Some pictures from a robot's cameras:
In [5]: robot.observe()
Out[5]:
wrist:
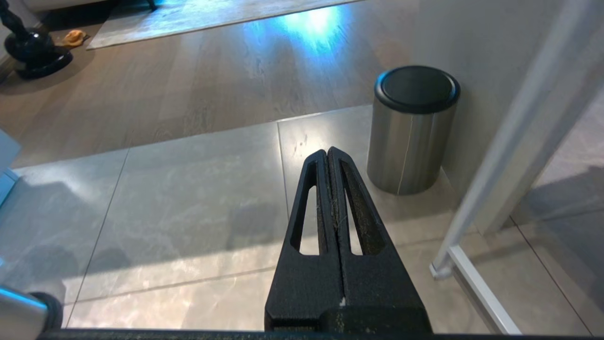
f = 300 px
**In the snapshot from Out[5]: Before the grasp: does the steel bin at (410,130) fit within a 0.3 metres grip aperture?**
yes

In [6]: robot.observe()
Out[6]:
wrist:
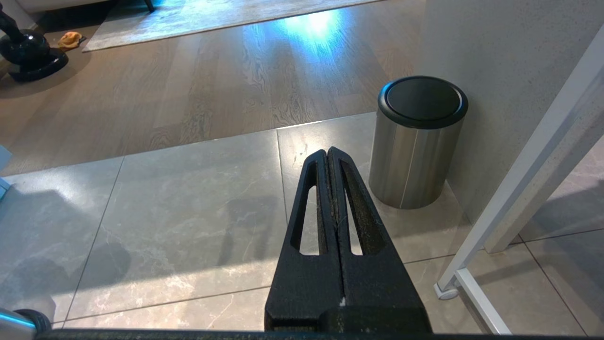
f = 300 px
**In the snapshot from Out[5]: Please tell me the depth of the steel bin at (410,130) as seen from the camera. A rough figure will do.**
0.73 metres

